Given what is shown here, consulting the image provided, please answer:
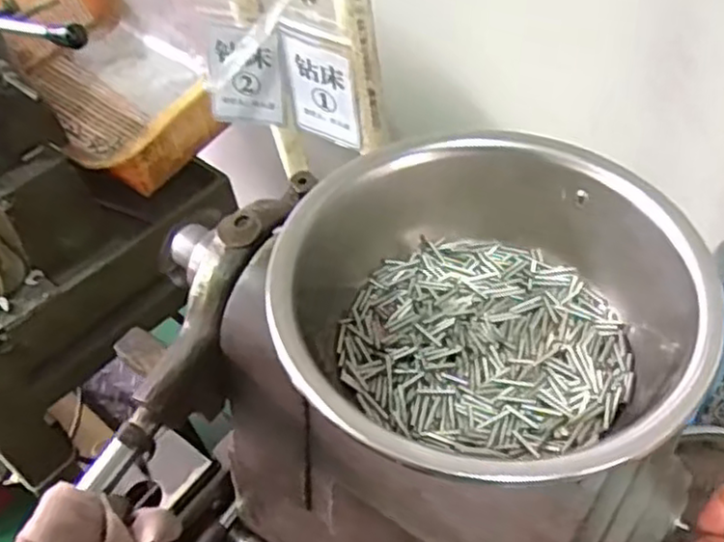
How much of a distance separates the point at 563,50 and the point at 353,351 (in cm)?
54.3

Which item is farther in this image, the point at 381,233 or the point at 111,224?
the point at 111,224

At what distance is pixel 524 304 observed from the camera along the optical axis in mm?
352

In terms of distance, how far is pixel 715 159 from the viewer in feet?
2.316

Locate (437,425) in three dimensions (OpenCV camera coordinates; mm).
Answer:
(33, 68, 310)

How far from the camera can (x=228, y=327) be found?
39.1cm

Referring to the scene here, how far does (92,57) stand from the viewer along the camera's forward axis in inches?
39.60

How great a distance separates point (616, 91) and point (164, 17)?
1.902 ft

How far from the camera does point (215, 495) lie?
584 millimetres

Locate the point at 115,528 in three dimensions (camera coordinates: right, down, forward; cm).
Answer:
(-12.4, 12.9, 35.4)

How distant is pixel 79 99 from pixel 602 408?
810 millimetres

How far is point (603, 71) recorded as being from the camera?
734 mm

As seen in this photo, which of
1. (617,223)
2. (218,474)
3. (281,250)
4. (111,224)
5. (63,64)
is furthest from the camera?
(63,64)

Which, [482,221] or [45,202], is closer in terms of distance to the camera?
[482,221]

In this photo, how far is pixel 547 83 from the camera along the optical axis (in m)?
0.785

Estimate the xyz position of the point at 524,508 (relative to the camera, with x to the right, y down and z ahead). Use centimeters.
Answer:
(7.5, 11.0, 32.6)

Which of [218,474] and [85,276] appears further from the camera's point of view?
[85,276]

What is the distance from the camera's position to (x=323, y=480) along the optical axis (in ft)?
1.389

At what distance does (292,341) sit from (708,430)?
0.292m

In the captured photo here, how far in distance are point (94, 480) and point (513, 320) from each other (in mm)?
234

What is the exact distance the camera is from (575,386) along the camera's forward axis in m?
0.313

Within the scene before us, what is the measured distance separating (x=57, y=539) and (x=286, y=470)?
0.142 meters

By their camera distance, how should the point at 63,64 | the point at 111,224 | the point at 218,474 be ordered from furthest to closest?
1. the point at 63,64
2. the point at 111,224
3. the point at 218,474
